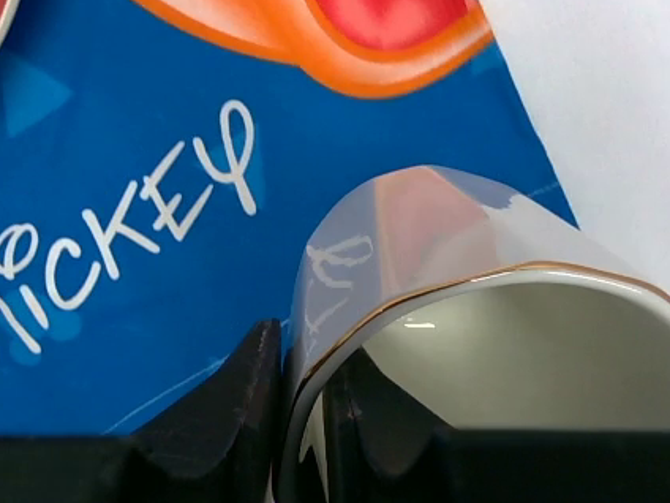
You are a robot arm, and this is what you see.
Please report the distance between the lens and the point at (636, 416). I need it in cm.
=> ~14.1 centimeters.
Please report the distance between the lens and the shiny mirrored cup located at (481, 277). I need it in cm.
=> ~10.6 centimeters.
Please report the distance between the lens and the point at (648, 43). I need it in cm.
=> ~27.5 centimeters.
Please report the distance between the lens and the point at (22, 276). I need it in cm.
=> ~25.6 centimeters.
Please report the distance between the lens and the point at (400, 46). I need it in cm.
=> ~25.6 centimeters.
Please report the distance between the lens and the point at (613, 130). I need it in cm.
=> ~28.2 centimeters.
Estimate the camera's range to the point at (288, 394). I need it in cm.
=> ~11.4 centimeters.
Quick one: depth of the point at (30, 220)? I need it in cm.
=> ~25.1 centimeters.
